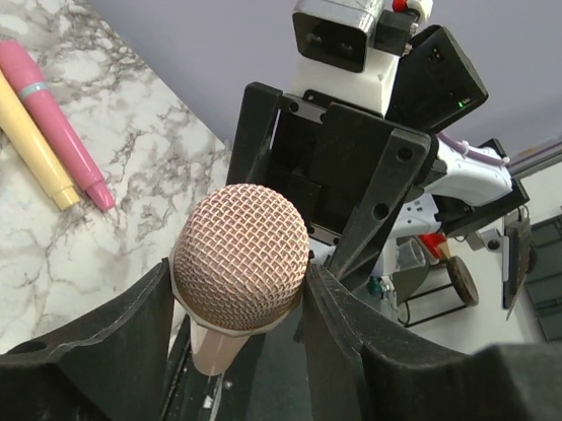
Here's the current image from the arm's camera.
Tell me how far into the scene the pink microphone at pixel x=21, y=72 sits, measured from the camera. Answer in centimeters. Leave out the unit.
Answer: 48
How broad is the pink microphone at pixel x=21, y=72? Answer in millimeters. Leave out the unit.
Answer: 34
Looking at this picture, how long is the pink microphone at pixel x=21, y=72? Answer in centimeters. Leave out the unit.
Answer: 23
